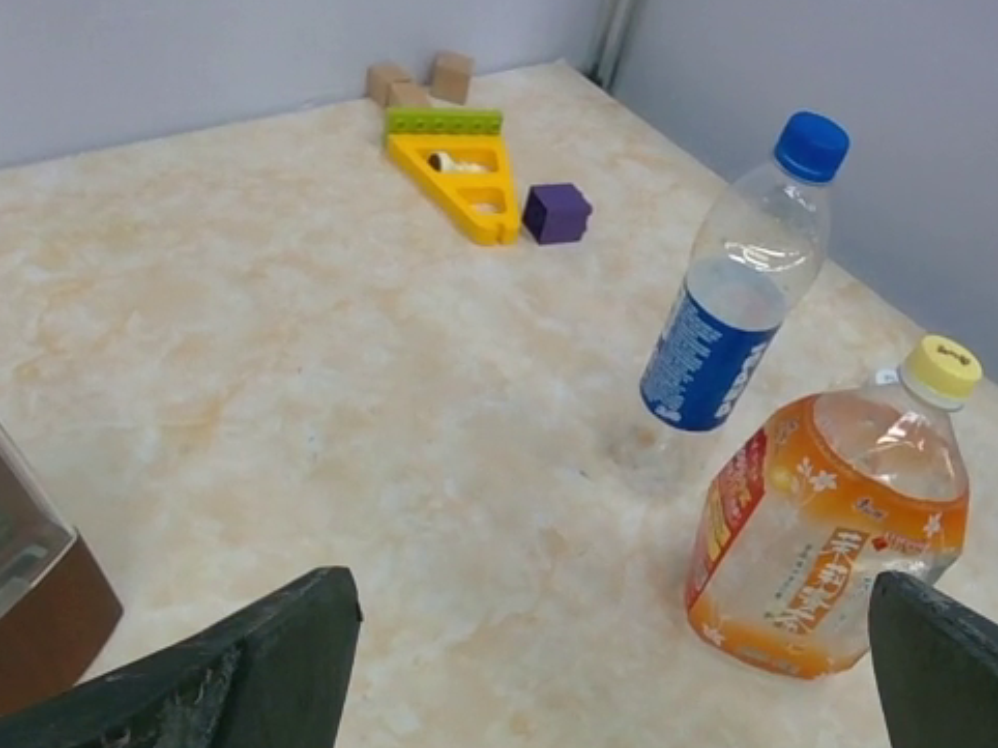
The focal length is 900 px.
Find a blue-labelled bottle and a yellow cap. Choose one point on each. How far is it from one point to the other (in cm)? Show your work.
Blue-labelled bottle: pixel (758, 251), depth ≈ 42.1 cm
Yellow cap: pixel (943, 365), depth ≈ 37.0 cm
Offset in the image plane ≈ 9.1 cm
Depth offset = 42.1 - 37.0 = 5.1 cm
Distance = √(offset in the image plane² + depth offset²) = √(9.1² + 5.1²) = 10.4 cm
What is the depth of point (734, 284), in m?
0.434
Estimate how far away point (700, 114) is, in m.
0.897
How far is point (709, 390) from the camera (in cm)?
47.8
